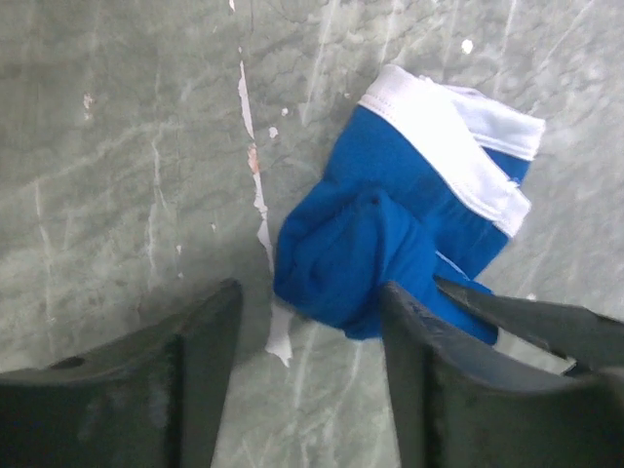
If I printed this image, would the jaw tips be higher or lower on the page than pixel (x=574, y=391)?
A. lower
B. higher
B
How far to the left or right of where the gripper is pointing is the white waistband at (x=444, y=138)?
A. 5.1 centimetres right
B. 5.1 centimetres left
A
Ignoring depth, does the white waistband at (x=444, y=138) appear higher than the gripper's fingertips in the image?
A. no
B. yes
B
